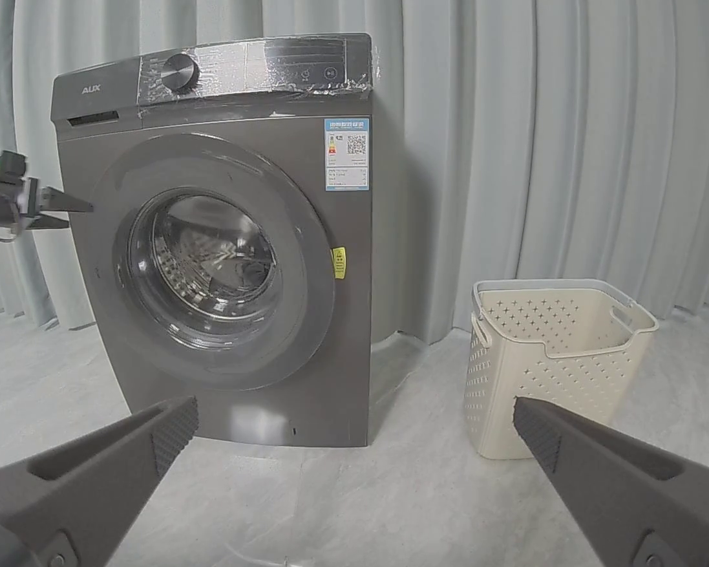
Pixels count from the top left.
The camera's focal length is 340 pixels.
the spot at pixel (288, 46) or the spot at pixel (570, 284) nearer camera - the spot at pixel (288, 46)
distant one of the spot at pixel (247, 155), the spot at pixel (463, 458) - the spot at pixel (463, 458)
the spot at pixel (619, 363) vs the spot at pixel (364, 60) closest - the spot at pixel (364, 60)
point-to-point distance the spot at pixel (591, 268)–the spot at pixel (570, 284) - 37.0 centimetres
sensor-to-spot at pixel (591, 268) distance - 102.4 centimetres
